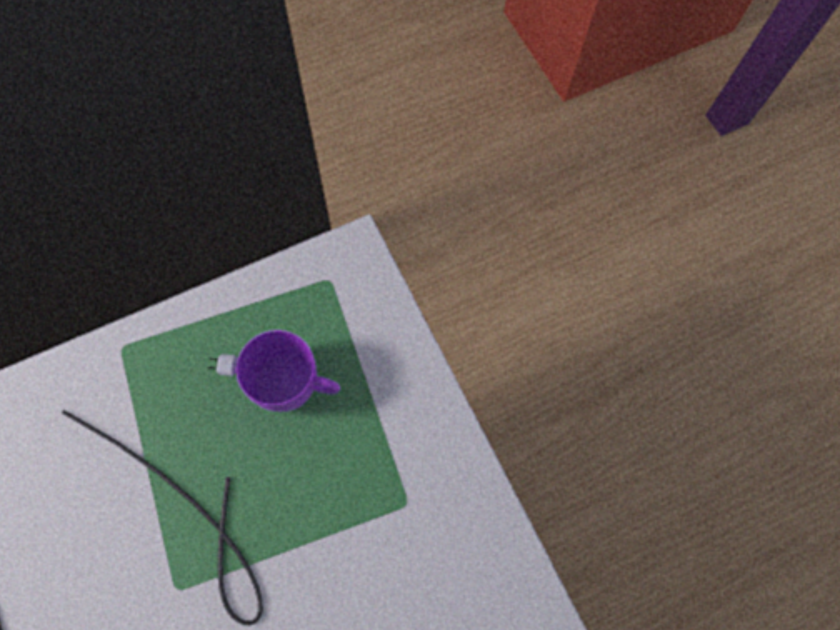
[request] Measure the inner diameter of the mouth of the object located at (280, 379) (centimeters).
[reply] around 10 cm
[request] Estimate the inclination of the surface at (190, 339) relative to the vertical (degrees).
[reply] around 90 deg
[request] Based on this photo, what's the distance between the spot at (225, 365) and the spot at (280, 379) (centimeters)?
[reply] around 8 cm
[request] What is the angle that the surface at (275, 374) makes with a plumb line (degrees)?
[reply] around 90 deg
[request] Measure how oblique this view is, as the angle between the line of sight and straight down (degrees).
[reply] around 20 deg
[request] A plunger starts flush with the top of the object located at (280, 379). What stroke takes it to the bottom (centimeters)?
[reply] around 8 cm
